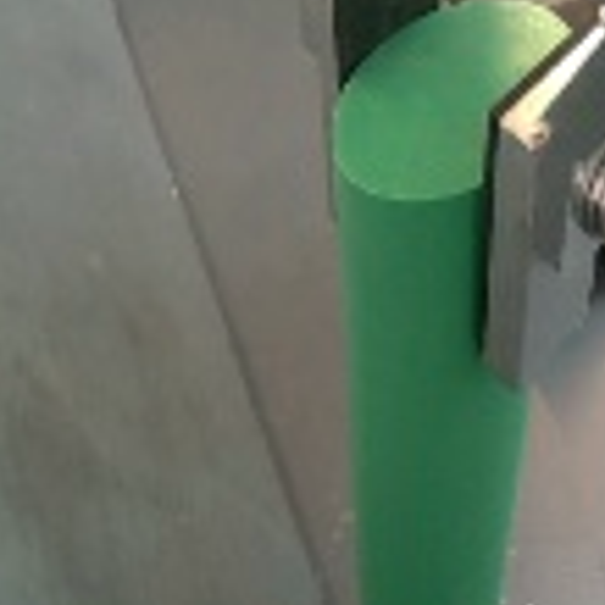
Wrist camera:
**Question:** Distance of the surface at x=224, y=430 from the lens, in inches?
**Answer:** 10.4

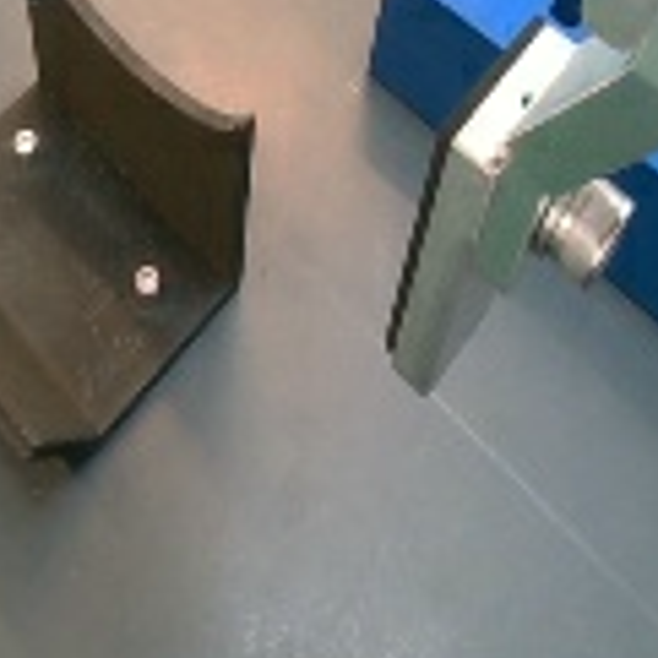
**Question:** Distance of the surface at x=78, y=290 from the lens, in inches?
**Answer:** 12.7

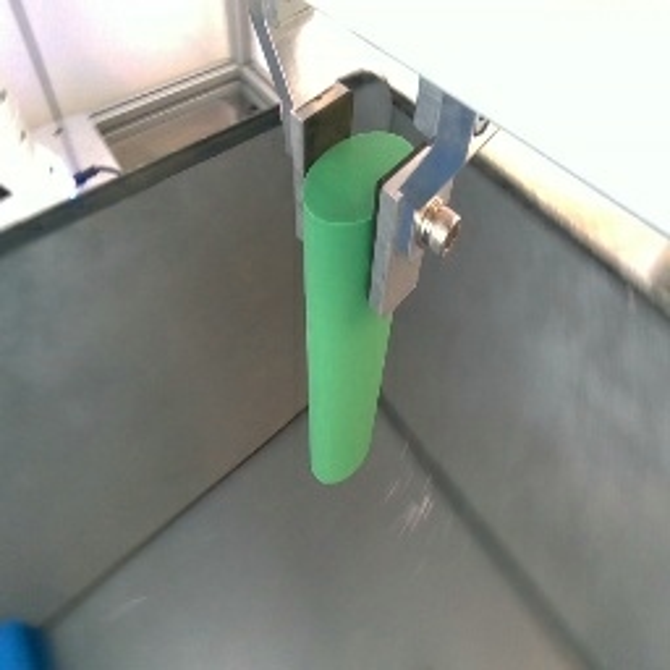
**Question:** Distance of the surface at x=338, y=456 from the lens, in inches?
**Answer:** 8.7

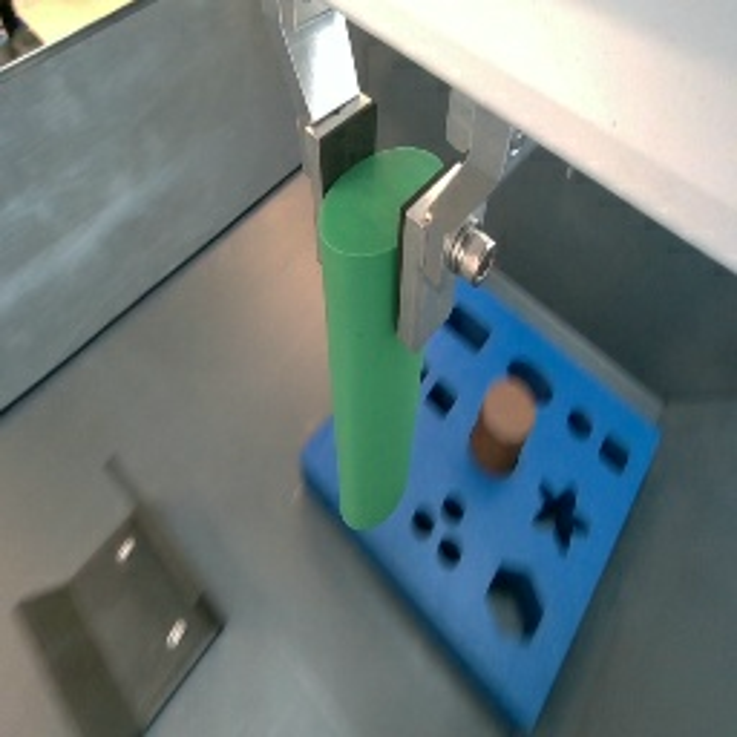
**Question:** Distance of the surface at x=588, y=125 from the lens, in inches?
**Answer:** 2.7

